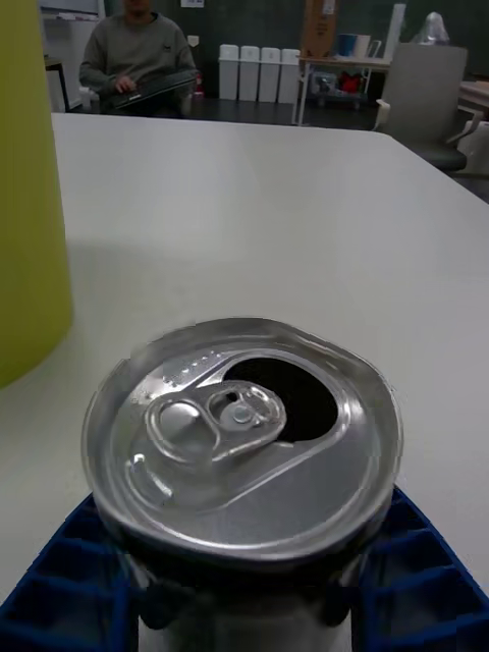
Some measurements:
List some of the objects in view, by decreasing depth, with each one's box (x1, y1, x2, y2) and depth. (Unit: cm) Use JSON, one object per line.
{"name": "white trash bin", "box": [278, 49, 301, 104], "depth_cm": 490.7}
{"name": "white trash bin", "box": [219, 44, 239, 100], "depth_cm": 477.8}
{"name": "white trash bin", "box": [239, 46, 260, 101], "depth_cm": 477.7}
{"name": "white trash bin", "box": [259, 47, 281, 103], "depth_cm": 477.7}
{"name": "blue cup", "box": [337, 34, 358, 57], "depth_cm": 396.8}
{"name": "brown cardboard box", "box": [302, 0, 338, 59], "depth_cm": 369.2}
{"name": "clear plastic bag", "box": [413, 12, 449, 45], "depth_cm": 338.9}
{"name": "gray office chair", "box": [374, 44, 483, 172], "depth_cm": 220.9}
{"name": "black laptop", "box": [110, 70, 197, 110], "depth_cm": 190.0}
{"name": "yellow cylinder", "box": [0, 0, 72, 387], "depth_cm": 20.7}

